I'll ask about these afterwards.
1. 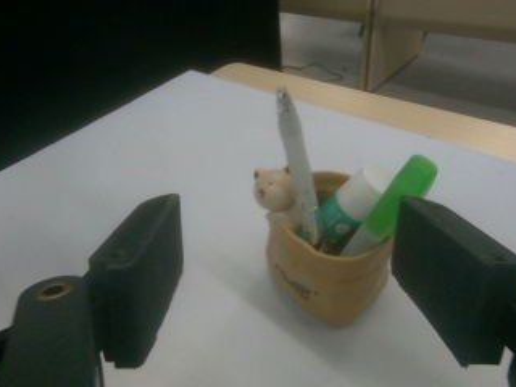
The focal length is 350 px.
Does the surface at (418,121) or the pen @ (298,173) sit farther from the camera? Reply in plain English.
It's the surface at (418,121).

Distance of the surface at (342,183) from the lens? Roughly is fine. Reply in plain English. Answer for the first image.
23cm from the camera.

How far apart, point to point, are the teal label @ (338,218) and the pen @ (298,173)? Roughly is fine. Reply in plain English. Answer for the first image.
It comes to 4cm.

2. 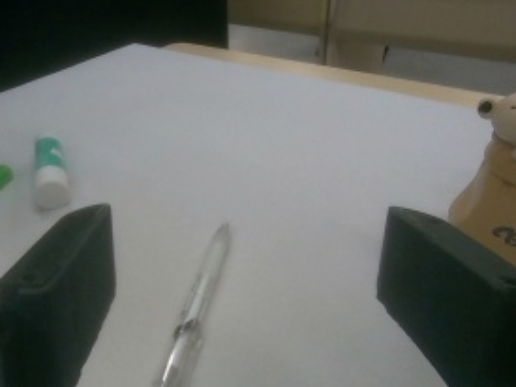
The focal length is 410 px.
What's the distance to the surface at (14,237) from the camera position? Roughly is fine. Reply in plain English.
Its depth is about 27cm.

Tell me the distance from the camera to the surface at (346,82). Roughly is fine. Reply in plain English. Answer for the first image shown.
That's 185cm.

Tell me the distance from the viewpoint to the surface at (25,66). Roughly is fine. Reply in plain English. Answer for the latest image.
Its depth is about 74cm.

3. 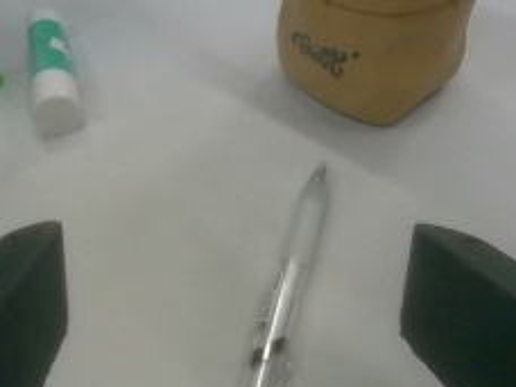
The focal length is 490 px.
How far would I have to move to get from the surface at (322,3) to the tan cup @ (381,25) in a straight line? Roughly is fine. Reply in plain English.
Best guess: 3cm.

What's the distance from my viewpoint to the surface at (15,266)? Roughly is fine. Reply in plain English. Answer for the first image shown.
It's about 31cm away.

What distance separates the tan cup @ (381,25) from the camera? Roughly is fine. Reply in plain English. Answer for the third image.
Roughly 20cm from the viewpoint.

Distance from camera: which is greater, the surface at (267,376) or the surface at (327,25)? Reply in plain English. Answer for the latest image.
I'd go with the surface at (327,25).

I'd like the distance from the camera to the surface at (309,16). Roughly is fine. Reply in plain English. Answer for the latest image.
The surface at (309,16) sits about 22cm away.

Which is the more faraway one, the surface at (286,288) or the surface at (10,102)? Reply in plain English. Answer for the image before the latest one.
That would be the surface at (10,102).

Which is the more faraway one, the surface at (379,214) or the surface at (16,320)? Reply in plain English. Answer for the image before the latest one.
That's the surface at (379,214).

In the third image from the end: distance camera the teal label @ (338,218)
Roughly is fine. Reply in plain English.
Somewhere near 21cm.

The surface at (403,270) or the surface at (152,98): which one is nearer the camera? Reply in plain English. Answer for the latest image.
The surface at (403,270) is nearer.

